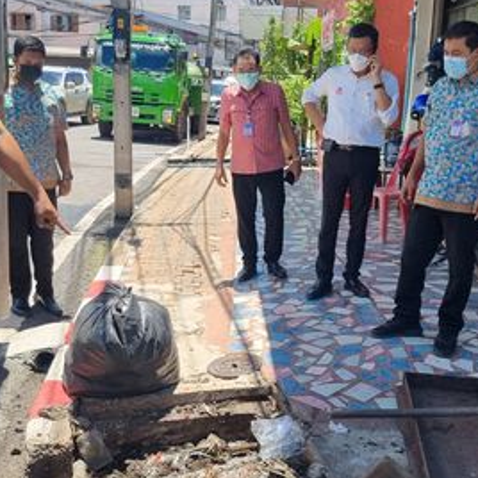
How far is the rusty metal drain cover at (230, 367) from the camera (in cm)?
387.9
